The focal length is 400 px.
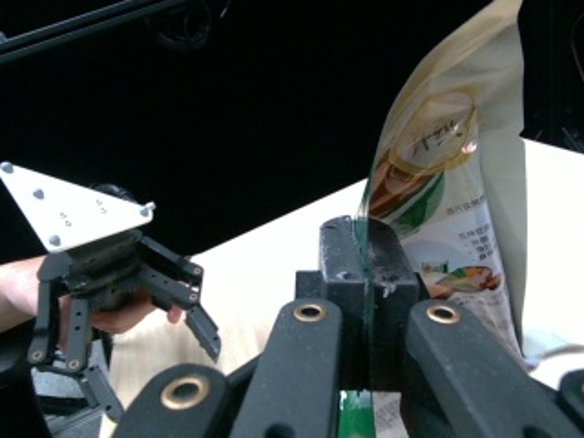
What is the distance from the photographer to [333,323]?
68mm

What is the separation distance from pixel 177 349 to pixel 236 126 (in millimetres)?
767

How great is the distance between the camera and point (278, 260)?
48.9 centimetres

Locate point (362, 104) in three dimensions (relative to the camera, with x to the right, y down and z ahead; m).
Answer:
(0.205, -0.329, 1.135)

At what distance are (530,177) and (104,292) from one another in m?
0.466

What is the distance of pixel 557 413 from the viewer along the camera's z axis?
46 millimetres

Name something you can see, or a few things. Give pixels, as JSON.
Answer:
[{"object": "pouch", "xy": [451, 172]}]

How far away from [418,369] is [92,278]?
10.68 inches

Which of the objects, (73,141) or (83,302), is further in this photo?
(73,141)

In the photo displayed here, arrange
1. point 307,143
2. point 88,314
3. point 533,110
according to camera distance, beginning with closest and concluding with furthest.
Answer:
point 88,314
point 307,143
point 533,110

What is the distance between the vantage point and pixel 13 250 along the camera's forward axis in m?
1.086

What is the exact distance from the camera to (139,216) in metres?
0.272

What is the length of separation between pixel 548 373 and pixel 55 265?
34.7cm

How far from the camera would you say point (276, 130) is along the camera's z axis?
1.105 metres

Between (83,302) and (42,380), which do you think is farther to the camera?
(42,380)

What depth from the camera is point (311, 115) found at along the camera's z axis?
1111mm

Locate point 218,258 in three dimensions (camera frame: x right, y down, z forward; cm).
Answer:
(-9.8, 5.3, 54.0)

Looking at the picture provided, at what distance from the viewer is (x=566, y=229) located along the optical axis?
36.9 centimetres
